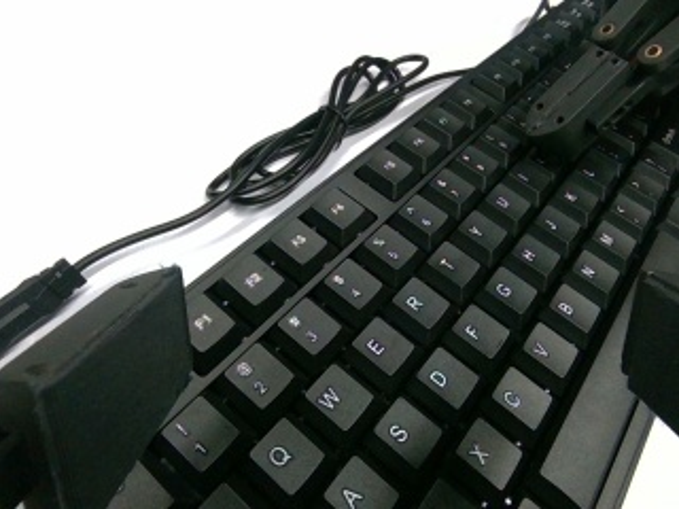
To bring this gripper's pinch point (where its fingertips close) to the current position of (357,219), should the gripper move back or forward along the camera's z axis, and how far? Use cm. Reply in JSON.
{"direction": "forward", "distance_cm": 4.1}

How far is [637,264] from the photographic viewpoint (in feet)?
0.53

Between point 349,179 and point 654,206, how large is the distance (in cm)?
12.1

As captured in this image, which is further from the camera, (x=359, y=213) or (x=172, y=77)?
(x=172, y=77)

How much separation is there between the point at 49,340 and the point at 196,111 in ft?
0.54

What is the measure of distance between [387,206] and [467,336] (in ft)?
0.18

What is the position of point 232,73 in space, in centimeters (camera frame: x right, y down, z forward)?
(-5.2, -8.9, 22.8)

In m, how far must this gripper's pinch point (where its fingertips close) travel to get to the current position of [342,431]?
0.04

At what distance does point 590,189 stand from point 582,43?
0.382 ft

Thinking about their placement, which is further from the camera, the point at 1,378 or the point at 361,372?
the point at 361,372

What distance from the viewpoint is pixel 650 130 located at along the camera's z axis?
209 mm

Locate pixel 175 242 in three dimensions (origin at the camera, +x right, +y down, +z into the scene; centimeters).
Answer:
(-5.9, -0.4, 16.8)

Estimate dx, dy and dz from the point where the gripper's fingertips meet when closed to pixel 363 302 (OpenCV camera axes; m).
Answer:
(-0.009, 0.007, 0.023)

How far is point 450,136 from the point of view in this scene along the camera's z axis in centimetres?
18.3

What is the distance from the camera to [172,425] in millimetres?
112

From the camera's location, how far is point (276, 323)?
0.13 m

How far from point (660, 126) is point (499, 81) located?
8.1 cm

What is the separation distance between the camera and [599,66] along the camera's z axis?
0.17 metres

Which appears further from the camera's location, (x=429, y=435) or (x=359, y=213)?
(x=359, y=213)

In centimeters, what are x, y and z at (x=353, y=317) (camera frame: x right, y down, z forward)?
(0.4, 1.8, 13.5)

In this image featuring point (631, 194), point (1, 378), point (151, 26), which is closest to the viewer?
point (1, 378)

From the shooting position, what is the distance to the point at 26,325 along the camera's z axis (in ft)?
0.46

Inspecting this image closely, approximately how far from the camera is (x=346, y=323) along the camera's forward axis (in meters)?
0.14

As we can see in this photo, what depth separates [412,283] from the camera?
0.465ft

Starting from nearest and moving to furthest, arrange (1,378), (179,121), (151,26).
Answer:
(1,378) → (179,121) → (151,26)

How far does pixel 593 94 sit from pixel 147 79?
0.631ft

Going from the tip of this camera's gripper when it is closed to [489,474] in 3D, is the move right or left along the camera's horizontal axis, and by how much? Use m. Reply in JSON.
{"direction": "right", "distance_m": 0.021}
